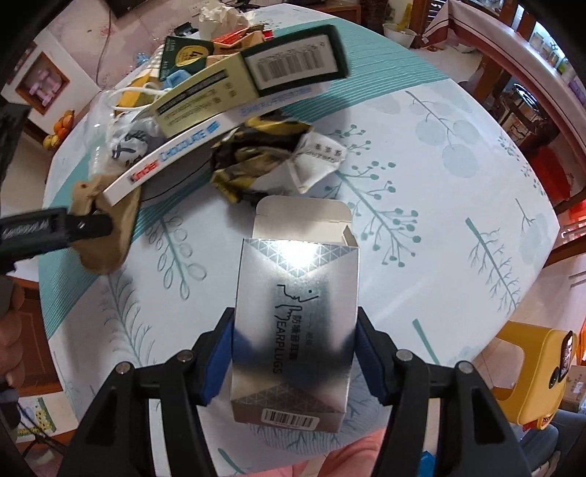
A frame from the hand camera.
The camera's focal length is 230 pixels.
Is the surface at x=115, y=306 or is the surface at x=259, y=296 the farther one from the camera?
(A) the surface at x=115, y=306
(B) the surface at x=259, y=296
(A) the surface at x=115, y=306

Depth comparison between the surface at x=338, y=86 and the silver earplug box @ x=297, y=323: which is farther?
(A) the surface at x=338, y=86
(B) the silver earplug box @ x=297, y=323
(A) the surface at x=338, y=86

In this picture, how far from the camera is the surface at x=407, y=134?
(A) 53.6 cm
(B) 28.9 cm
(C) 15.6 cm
(C) 15.6 cm

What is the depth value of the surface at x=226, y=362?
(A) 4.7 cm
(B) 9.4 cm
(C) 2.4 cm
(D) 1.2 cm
(B) 9.4 cm

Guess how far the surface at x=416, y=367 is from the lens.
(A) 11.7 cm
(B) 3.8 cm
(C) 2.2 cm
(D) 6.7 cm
(D) 6.7 cm

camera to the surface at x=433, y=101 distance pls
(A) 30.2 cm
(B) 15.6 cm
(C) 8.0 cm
(B) 15.6 cm

